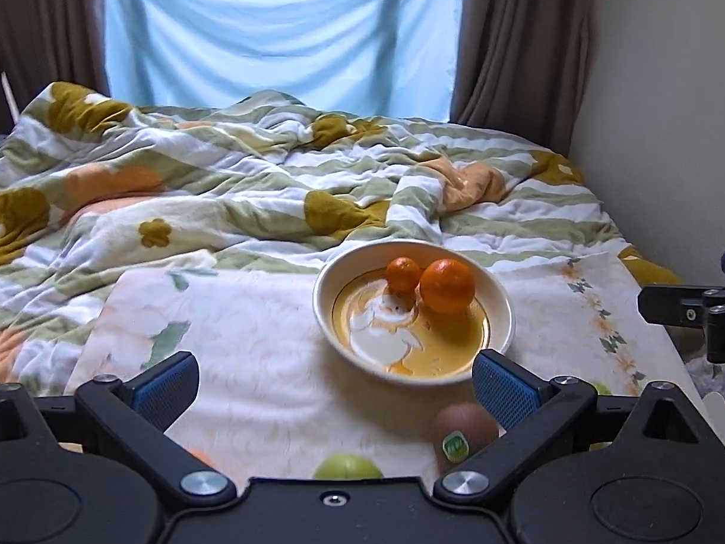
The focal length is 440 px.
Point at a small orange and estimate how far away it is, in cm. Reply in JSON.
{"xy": [403, 274], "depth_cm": 44.8}
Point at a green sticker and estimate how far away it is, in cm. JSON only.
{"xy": [455, 448], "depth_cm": 29.2}
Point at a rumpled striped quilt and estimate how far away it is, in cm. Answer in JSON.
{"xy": [215, 195], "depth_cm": 91.7}
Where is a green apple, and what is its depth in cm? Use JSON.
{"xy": [347, 466], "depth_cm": 26.8}
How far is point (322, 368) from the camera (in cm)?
38.7
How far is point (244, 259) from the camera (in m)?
0.788
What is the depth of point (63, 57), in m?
1.199
